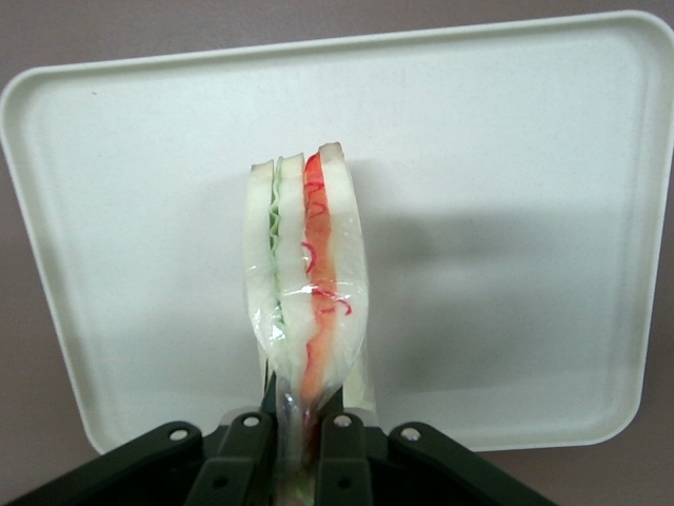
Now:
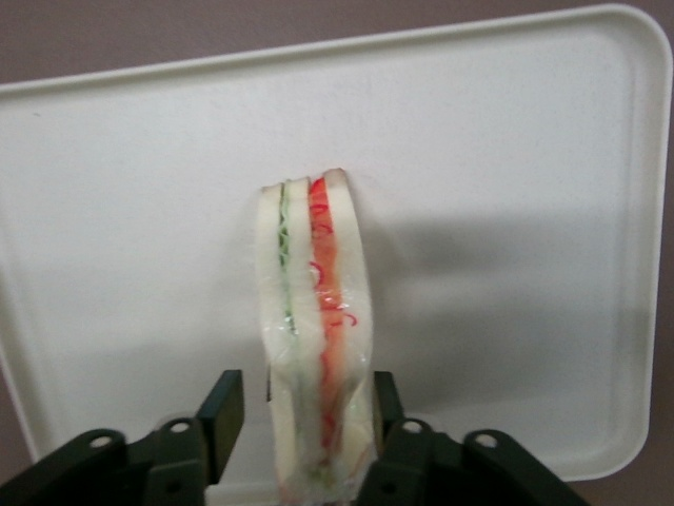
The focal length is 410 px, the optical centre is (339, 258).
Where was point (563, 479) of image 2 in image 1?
[561, 444]
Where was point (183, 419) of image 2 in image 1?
on the gripper
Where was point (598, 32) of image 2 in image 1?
[617, 35]
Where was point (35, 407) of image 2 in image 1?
[81, 364]
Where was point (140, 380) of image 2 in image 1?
[178, 342]
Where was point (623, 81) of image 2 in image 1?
[637, 82]
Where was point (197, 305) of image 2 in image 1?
[234, 275]
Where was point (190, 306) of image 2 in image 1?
[227, 276]
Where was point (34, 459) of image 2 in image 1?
[80, 410]
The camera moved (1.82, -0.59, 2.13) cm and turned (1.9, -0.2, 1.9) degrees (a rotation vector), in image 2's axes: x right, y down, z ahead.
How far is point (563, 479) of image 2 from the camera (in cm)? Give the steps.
Same point in image 1: (561, 444)
Lens distortion: small
With the camera's turn undone = (561, 444) rotated by (-1.9, 0.2, -1.9) degrees = (573, 453)
Shift in y = 453 - 479 = -26 px
Pixels from centre = 453 - 258 = 195 px
Depth = (focal length * move down - pixels from centre * move ahead) / shift = (410 * (-0.59) - 195 * 2.13) / (-26) = (-241.9 - 415.35) / (-26) = -657.25 / (-26) = 25.3 cm
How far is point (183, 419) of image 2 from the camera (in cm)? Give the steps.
Same point in image 1: it moves with the camera, so can't triangulate
Depth by eye: about 11.7 cm
